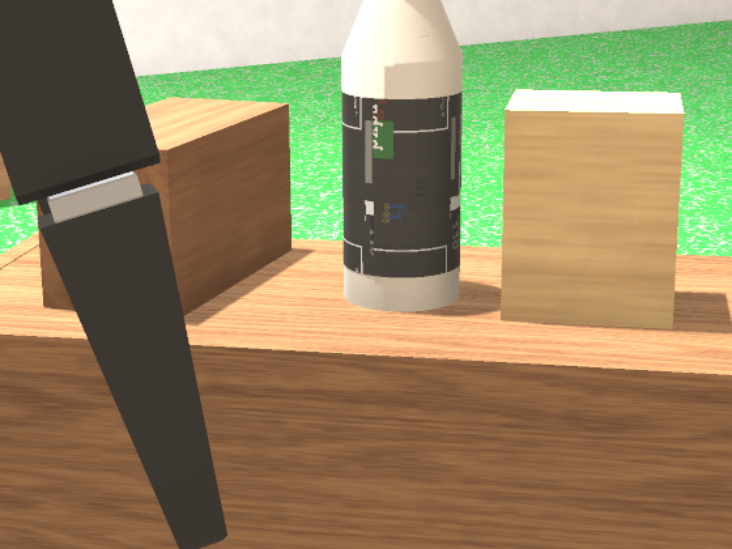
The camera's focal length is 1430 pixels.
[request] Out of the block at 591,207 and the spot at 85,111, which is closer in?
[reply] The spot at 85,111.
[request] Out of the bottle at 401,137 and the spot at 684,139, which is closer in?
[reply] The bottle at 401,137.
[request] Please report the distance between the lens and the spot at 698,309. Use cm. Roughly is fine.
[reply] About 61 centimetres.
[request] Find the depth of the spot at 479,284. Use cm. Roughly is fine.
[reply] About 65 centimetres.
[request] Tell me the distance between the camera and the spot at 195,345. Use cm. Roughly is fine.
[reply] About 57 centimetres.
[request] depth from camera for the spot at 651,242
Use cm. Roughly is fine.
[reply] About 58 centimetres.
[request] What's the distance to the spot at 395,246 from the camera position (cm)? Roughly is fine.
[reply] About 60 centimetres.
